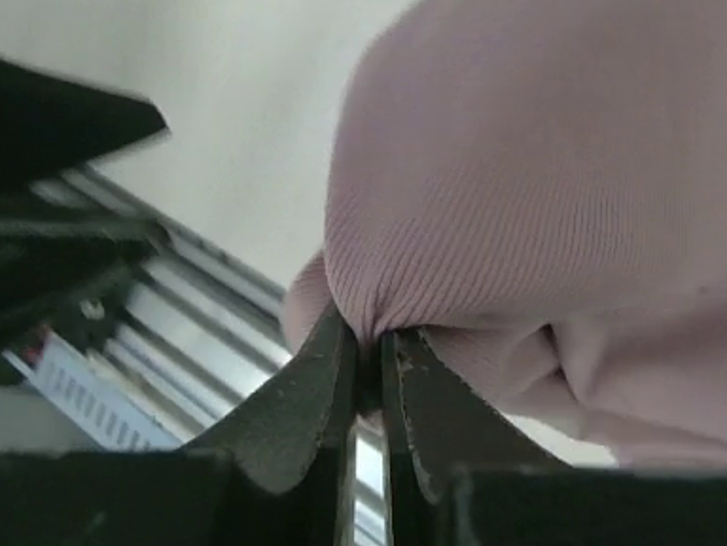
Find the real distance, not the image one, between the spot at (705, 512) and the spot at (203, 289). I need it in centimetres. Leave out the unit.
43.3
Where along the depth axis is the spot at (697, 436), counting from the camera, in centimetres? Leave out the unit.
27.5
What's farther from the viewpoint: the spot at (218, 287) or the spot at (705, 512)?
spot at (218, 287)
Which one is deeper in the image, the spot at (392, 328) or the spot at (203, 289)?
spot at (203, 289)
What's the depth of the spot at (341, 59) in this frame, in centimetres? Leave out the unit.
39.5
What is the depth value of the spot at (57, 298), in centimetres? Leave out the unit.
20.9
